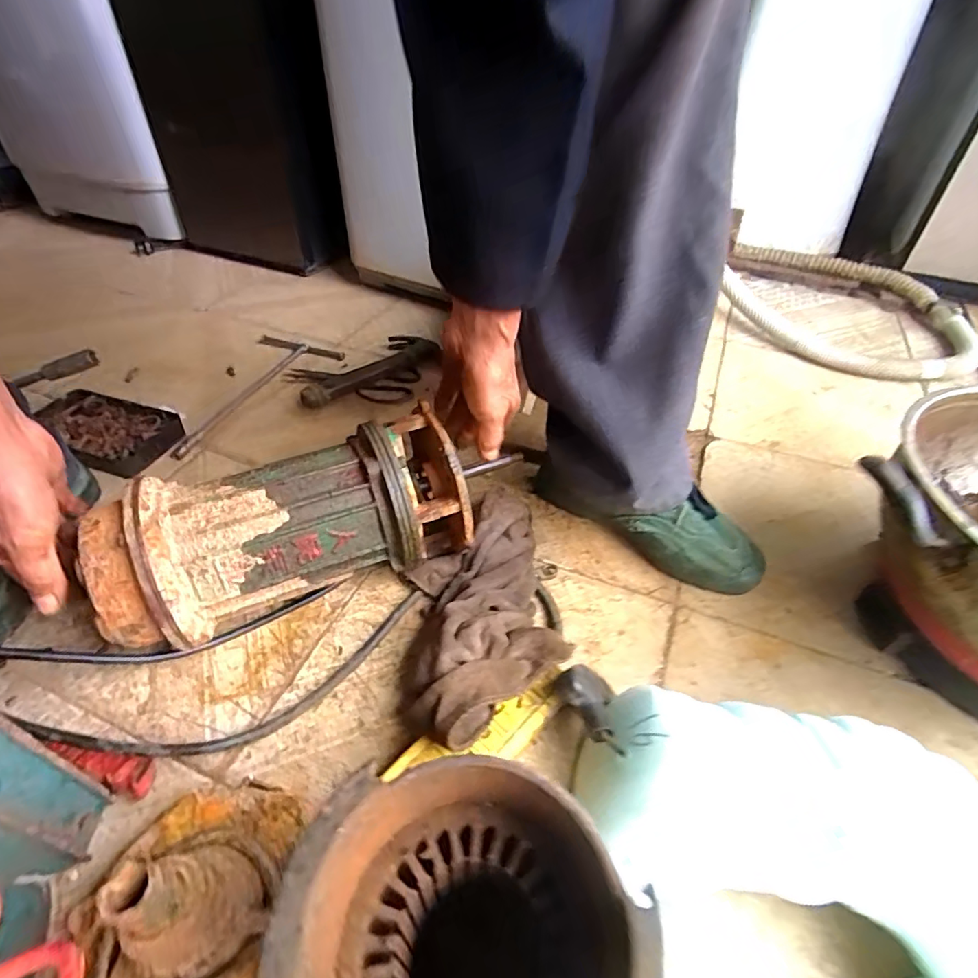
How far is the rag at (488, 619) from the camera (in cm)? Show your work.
Edges: (485, 495), (483, 729)
Actual size ≈ 21.8 cm
Size in the image = √((485 - 483)² + (729 - 495)²) = 234 px
Focal length ≈ 530 px
Depth = focal length · actual size / size in the image = 530 · 21.8 / 234 = 49.4 cm
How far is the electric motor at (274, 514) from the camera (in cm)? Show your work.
Edges: (84, 591), (457, 454)
Actual size ≈ 35.4 cm
Size in the image = √((457 - 84)² + (591 - 454)²) = 397 px
Depth = focal length · actual size / size in the image = 530 · 35.4 / 397 = 47.3 cm
